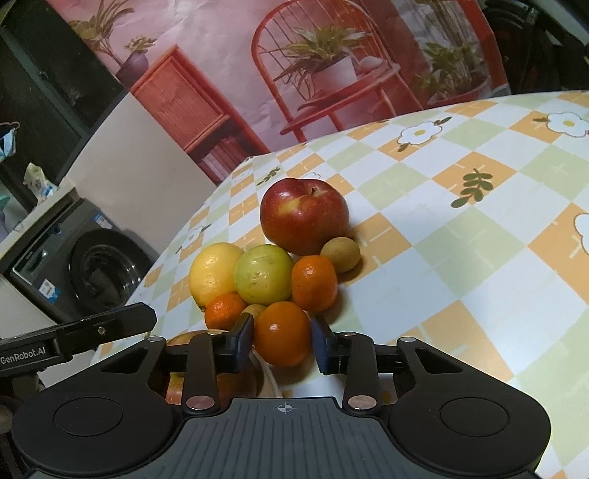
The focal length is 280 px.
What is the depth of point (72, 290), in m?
0.815
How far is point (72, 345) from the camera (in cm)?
11.5
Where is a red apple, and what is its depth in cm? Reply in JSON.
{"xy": [304, 216], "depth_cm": 18.7}
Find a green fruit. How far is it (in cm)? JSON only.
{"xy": [263, 278], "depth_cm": 18.7}
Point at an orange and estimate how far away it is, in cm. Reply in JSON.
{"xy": [282, 332], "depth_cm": 13.3}
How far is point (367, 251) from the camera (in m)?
0.194
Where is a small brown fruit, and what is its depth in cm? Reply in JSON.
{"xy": [341, 254], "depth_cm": 18.0}
